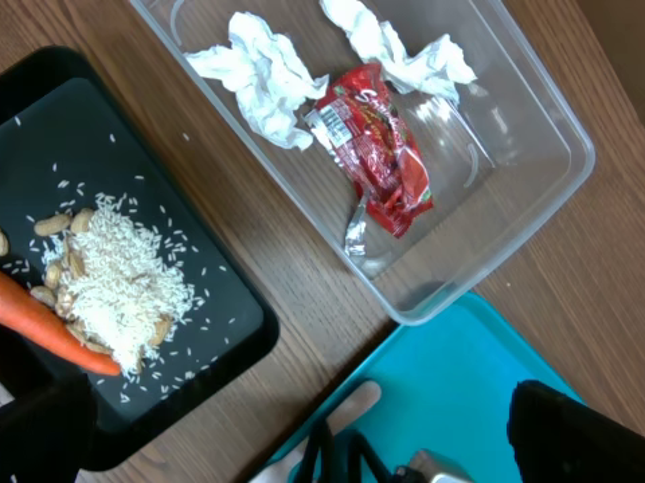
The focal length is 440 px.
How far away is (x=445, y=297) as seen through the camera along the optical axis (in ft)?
0.97

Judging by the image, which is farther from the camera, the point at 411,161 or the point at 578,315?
the point at 578,315

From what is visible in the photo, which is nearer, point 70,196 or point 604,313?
point 70,196

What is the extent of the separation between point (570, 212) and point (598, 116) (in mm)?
95

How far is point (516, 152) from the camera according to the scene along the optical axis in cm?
36.2

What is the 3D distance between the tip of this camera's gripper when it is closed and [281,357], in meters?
0.29

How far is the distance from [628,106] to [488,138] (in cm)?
15.9

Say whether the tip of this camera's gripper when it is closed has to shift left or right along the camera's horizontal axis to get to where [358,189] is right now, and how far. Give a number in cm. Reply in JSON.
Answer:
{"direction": "right", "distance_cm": 3.5}

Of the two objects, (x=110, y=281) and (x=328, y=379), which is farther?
(x=328, y=379)

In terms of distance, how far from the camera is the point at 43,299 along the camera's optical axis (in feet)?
1.06

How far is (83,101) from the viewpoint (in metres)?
0.33

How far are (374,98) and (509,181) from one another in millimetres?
155

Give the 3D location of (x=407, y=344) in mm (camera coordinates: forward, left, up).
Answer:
(394, -76, -92)

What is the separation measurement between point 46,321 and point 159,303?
8.1 cm

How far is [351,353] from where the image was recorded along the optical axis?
39.0cm

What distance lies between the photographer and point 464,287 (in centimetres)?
29.4

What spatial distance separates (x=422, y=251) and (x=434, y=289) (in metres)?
0.04

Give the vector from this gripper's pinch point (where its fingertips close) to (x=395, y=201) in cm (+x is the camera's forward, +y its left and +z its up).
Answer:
(25.9, -6.3, 6.6)

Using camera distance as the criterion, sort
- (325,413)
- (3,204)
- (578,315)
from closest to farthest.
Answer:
(3,204)
(325,413)
(578,315)

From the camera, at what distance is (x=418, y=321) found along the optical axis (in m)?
0.29

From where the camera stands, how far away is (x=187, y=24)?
0.34 m

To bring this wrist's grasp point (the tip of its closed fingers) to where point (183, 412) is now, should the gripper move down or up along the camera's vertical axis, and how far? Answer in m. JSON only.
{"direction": "down", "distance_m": 0.100}

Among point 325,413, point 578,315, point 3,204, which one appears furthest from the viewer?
point 578,315

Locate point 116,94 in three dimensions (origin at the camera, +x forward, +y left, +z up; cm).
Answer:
(33.4, 16.2, 11.5)

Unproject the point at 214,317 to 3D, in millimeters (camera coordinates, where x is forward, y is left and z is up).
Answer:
(360, 90, -63)

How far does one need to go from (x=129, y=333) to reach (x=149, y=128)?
16.3 cm

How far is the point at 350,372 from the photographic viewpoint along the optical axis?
1.281 ft
